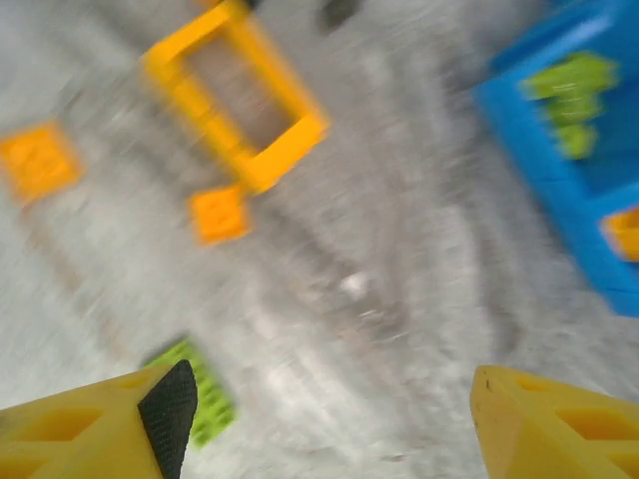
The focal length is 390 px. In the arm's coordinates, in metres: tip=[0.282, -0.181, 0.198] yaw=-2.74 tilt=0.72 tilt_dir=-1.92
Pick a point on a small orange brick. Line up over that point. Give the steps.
Small orange brick: at (220, 213)
Where the gripper would land: (185, 310)
Error right in the image ~ 0.016 m
Error up in the image ~ 0.062 m
Image right, in the arm's axes = (cos(yaw), sin(yaw)) = (cos(-2.74), sin(-2.74)) = (-0.920, -0.391)
Image up, in the arm's axes = (-sin(yaw), cos(yaw)) = (0.391, -0.920)
Move = error right * image right + error up * image up = 0.016 * (-0.920, -0.391) + 0.062 * (0.391, -0.920) = (0.010, -0.063) m
New position = tip + move = (0.282, -0.181) + (0.010, -0.063) = (0.292, -0.244) m
Length of the move = sqrt(0.010**2 + (-0.063)**2) = 0.064 m
Lined up to begin with (within 0.02 m)? 0.064 >= 0.02, so no
